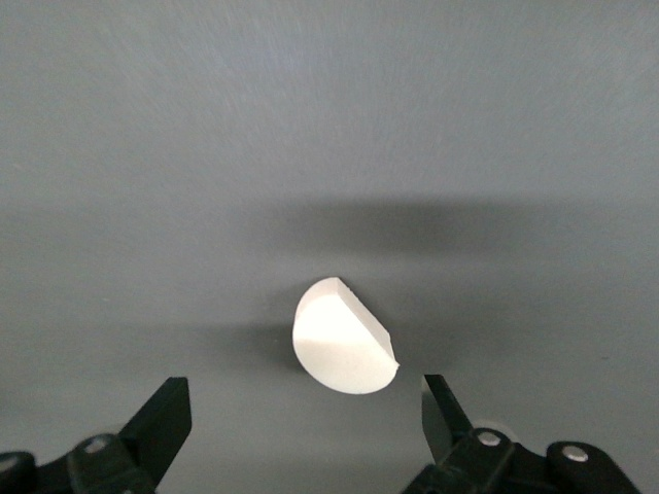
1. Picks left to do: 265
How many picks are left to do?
There are 265 picks left to do.
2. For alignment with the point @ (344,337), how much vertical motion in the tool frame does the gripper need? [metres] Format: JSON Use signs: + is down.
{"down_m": -0.015}
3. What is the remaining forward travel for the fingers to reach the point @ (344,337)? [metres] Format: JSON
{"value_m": 0.040}
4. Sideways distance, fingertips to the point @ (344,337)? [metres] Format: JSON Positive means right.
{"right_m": 0.016}
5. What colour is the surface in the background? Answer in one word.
Gray
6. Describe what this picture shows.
A pale, rounded object with one straight edge lies on a plain surface, with two black gripper fingers at the bottom of the view.
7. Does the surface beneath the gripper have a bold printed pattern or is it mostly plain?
It is mostly plain, with soft shadows across it.
